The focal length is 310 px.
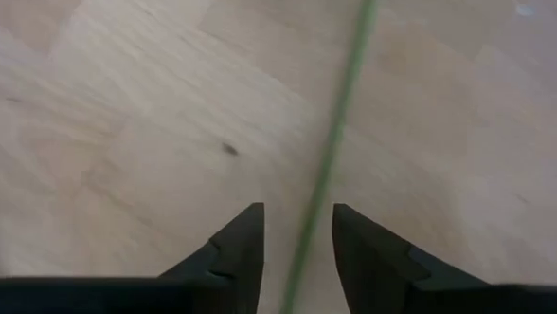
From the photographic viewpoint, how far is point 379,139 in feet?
0.40

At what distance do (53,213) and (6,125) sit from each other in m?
0.04

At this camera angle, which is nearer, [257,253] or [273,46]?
[257,253]

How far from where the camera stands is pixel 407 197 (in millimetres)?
120

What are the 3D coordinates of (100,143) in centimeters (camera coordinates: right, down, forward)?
(-7.5, -0.6, 12.8)

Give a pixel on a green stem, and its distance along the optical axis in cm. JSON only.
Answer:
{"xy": [332, 159], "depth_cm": 12.2}

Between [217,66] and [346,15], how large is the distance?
0.183 ft

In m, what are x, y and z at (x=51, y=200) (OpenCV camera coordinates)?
(-0.098, 0.019, 0.128)

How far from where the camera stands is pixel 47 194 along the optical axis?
0.13m

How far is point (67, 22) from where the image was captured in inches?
5.09

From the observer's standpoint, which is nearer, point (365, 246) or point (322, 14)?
point (365, 246)

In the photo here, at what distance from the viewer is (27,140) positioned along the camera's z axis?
0.424 ft

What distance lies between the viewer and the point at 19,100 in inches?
5.11

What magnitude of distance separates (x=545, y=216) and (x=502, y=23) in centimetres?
7.6

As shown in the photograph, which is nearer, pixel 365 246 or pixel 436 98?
pixel 365 246

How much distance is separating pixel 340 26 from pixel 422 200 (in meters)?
0.08

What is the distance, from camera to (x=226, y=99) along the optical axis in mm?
125

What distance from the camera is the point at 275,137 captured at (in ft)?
0.41
